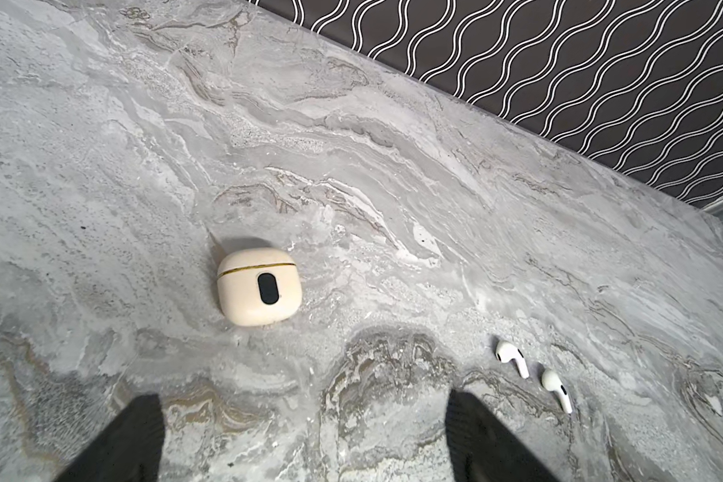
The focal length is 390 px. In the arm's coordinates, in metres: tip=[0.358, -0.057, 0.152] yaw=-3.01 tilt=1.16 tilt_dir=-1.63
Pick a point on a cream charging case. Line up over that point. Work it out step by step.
Cream charging case: at (257, 274)
Going straight down, the gripper lands at: (196, 471)
Error right in the picture: about 0.018 m
Error up in the picture: about 0.095 m
Picture right, in the arm's axes = (cos(yaw), sin(yaw)) = (cos(-3.01), sin(-3.01)) = (-0.991, -0.131)
Picture up, in the arm's axes = (-sin(yaw), cos(yaw)) = (0.131, -0.991)
Move = error right * picture right + error up * picture up = 0.018 * (-0.991, -0.131) + 0.095 * (0.131, -0.991) = (-0.005, -0.097) m
Target = tip + move = (0.358, -0.057) + (-0.005, -0.097) = (0.353, -0.154) m
Distance to move = sqrt((-0.005)^2 + (-0.097)^2) = 0.097 m
Lined up already (within 0.02 m)? 0.097 >= 0.02, so no
